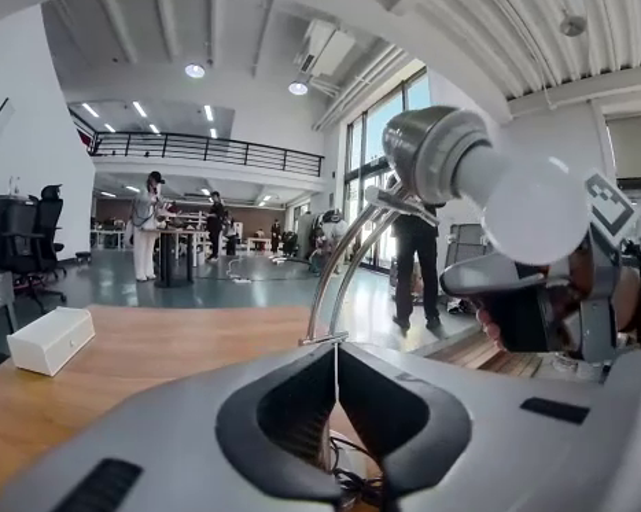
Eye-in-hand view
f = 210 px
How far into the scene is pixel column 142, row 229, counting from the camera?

2.44 m or so.

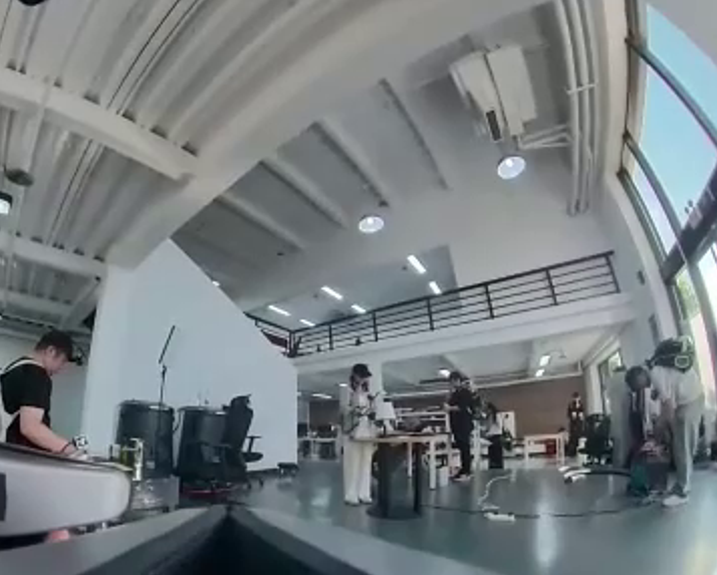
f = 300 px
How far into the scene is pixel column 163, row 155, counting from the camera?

1.69 m or so.

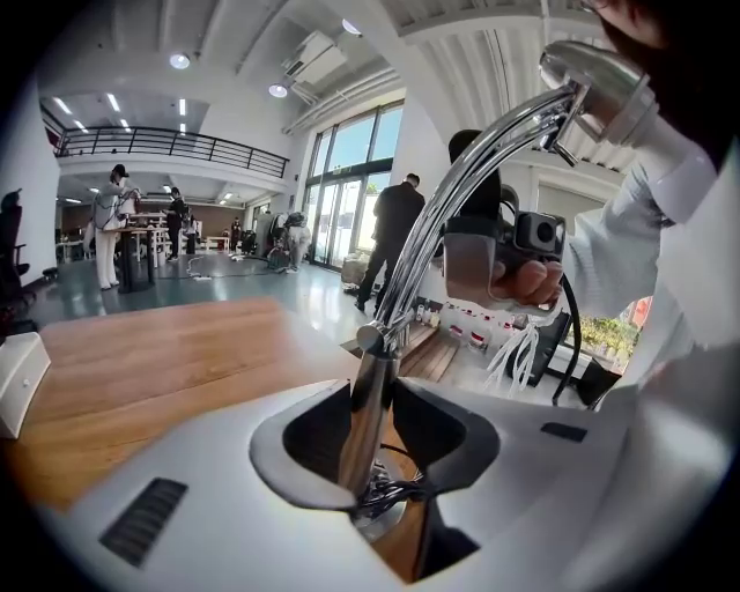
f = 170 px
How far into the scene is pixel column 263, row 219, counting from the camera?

5.50 m or so.

